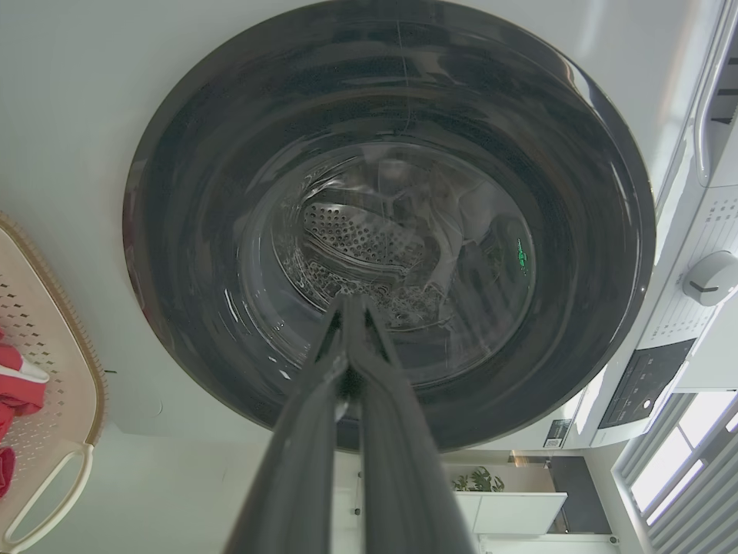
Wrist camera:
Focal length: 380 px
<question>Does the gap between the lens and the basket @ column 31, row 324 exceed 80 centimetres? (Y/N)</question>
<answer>N</answer>
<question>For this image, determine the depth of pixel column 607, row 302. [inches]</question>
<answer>13.2</answer>
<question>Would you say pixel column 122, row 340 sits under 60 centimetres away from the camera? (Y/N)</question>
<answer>Y</answer>
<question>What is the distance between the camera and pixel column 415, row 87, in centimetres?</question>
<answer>26.6</answer>
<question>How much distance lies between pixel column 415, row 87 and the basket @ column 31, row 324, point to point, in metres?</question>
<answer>0.439</answer>
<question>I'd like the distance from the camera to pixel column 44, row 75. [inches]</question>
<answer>11.2</answer>
